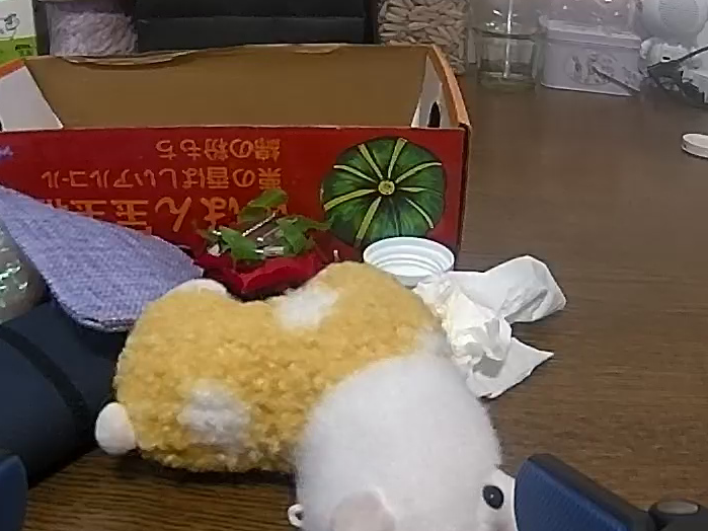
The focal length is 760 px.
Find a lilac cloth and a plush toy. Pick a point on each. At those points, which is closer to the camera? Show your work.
Lilac cloth: at (105, 273), depth ≈ 27.3 cm
Plush toy: at (218, 382), depth ≈ 21.9 cm
Compare the depths: 21.9 < 27.3
Closer to the camera: plush toy
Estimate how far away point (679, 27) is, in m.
0.729
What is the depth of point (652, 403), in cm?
26.2
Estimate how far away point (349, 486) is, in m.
0.179
